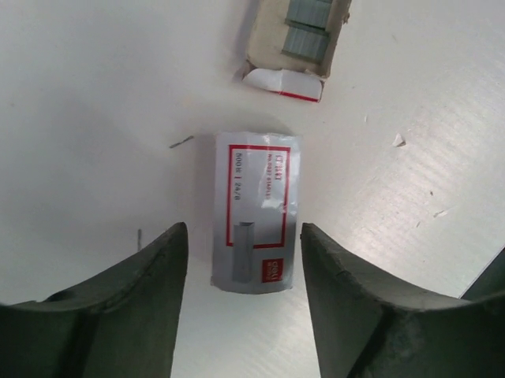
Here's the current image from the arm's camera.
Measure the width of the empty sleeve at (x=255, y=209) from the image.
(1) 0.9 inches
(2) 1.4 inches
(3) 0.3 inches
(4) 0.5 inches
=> (2)
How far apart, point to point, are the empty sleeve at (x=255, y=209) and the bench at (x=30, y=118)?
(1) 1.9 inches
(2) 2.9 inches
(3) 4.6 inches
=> (3)
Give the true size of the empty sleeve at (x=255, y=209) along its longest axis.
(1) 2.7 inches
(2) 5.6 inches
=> (1)
